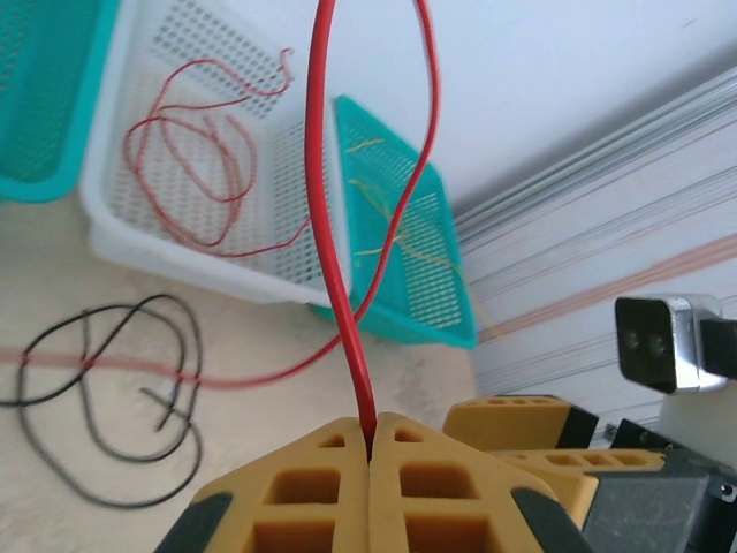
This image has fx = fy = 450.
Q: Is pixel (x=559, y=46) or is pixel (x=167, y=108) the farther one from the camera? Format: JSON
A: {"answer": "pixel (x=559, y=46)"}
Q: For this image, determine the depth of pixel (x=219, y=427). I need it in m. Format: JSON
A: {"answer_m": 0.420}
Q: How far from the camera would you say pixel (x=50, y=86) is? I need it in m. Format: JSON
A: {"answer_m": 0.370}
